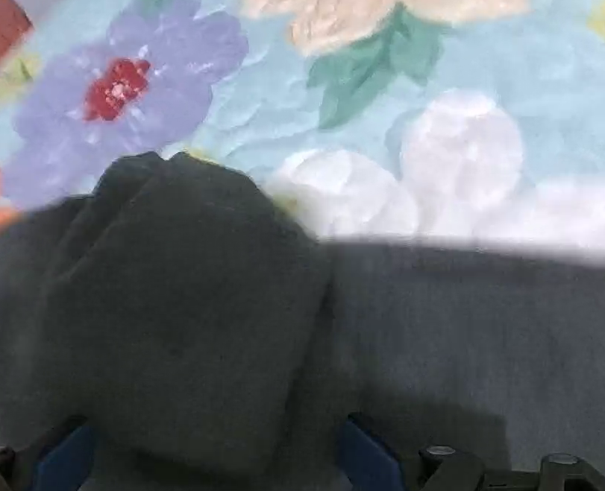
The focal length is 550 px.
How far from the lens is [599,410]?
13.2cm

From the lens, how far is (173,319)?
14.2 centimetres

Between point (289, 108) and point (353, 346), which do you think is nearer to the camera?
point (353, 346)

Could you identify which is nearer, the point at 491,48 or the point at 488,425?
the point at 488,425

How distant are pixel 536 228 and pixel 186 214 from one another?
0.366 feet

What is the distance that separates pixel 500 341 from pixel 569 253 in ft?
0.130

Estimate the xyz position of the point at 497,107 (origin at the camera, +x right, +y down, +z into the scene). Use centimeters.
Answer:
(7.6, -5.4, 20.3)

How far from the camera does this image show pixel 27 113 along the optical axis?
0.322m

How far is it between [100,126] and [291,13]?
0.390 ft

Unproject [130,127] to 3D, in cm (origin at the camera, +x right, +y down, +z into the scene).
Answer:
(-8.6, -6.2, 27.2)

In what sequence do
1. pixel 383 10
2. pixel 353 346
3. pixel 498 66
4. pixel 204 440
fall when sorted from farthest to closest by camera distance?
pixel 383 10 → pixel 498 66 → pixel 353 346 → pixel 204 440

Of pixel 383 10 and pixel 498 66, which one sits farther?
pixel 383 10

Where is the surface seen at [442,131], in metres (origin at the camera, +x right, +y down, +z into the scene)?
(0.054, -0.044, 0.205)

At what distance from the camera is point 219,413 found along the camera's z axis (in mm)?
133

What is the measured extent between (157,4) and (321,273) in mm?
265

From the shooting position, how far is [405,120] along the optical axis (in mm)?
214

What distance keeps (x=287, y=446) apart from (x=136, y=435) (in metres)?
0.039

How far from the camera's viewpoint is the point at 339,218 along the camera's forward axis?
200 millimetres

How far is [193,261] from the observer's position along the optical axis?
5.79 inches

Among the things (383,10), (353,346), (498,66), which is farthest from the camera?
(383,10)

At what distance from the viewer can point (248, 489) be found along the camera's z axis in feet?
0.429

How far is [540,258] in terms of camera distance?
0.166 metres

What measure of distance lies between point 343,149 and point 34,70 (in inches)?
10.32
